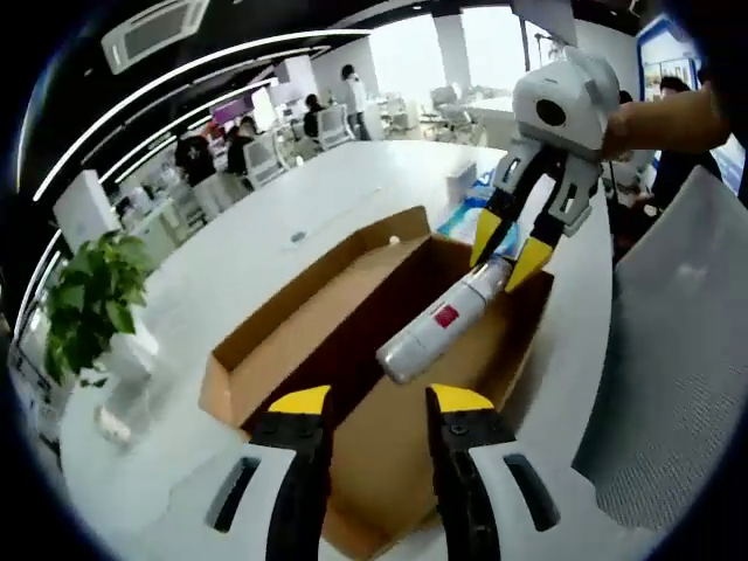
What is the Euclidean distance between the cardboard shoe box @ (318, 333) and the white bottle @ (424, 339) (millimetres)? Roughly is fine. Spell it out. One hundred twenty-one millimetres.
Determine whether the white bottle @ (424, 339) is wider than 59 millimetres. Reply YES or NO. NO.
